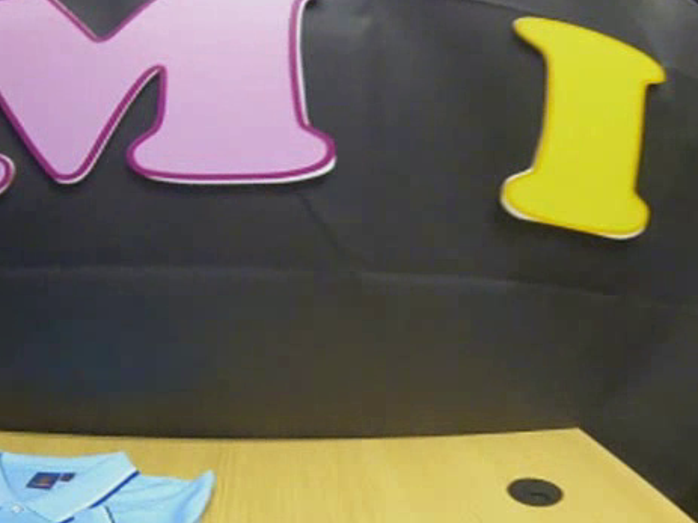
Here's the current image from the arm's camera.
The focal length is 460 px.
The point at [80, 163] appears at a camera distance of 305 millimeters.
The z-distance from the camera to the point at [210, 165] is 331 millimeters.
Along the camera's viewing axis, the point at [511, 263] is 407 millimeters out.
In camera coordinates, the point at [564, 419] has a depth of 512 millimeters.
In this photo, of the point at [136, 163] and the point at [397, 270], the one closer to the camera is the point at [136, 163].
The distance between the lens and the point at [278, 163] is 341 millimeters.
